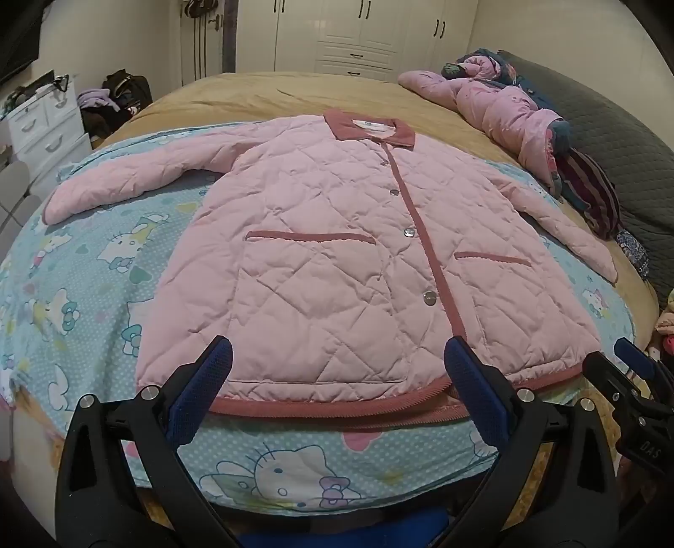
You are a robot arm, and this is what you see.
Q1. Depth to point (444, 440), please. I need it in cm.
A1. 17.9 centimetres

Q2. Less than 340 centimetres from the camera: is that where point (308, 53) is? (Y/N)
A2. Y

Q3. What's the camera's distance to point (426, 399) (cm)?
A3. 19.0 centimetres

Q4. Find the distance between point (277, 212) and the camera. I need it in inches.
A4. 12.2 inches

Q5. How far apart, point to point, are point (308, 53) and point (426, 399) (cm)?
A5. 274.6 centimetres

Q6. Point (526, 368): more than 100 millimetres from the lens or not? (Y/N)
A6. Y

